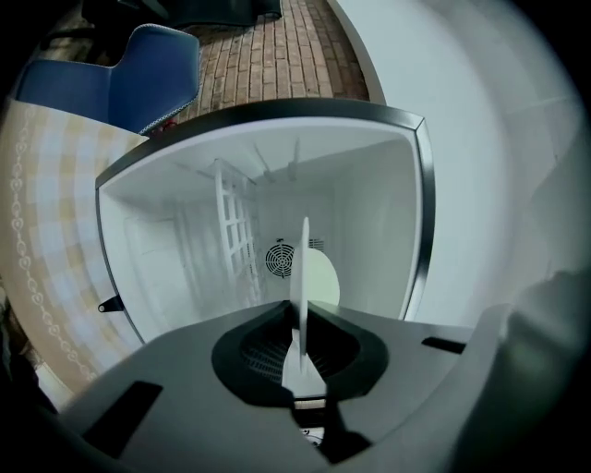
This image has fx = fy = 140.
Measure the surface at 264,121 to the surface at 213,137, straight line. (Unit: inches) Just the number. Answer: 1.8
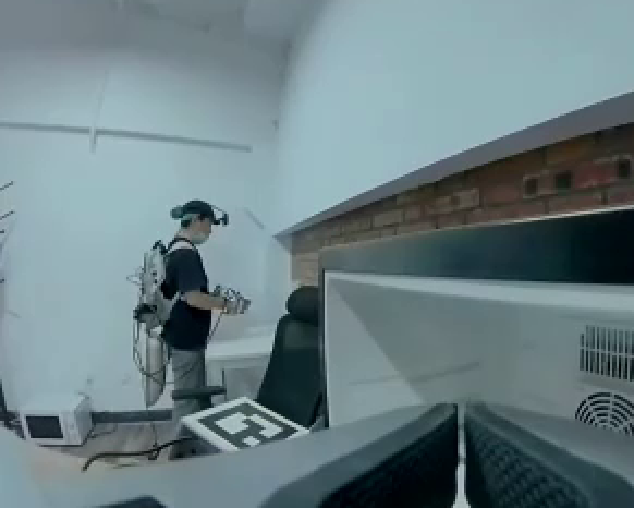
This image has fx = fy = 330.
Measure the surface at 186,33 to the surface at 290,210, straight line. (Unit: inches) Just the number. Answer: 79.2
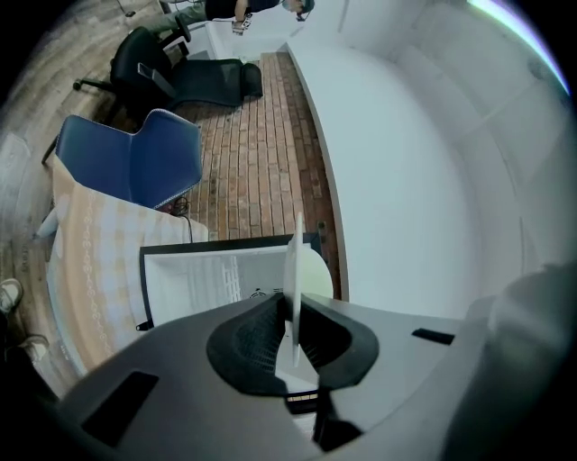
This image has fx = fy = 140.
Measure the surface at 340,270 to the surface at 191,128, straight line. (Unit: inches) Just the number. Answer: 37.8
